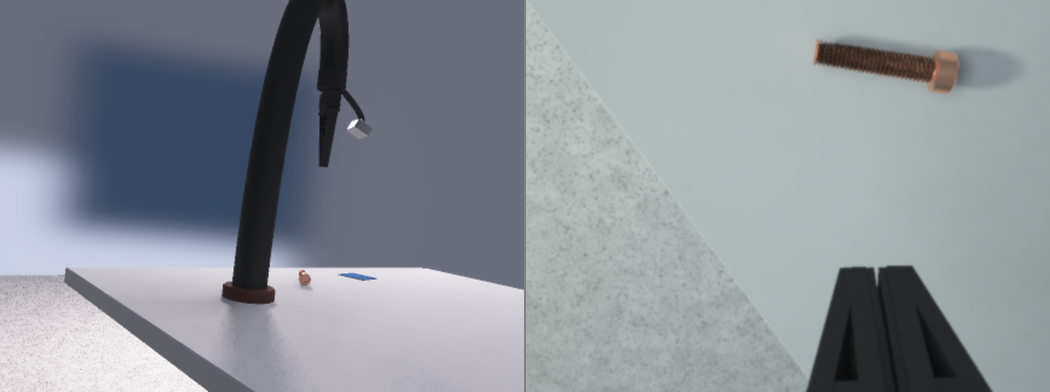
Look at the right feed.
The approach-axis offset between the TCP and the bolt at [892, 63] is 9.1 in.
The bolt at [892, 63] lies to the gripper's right.
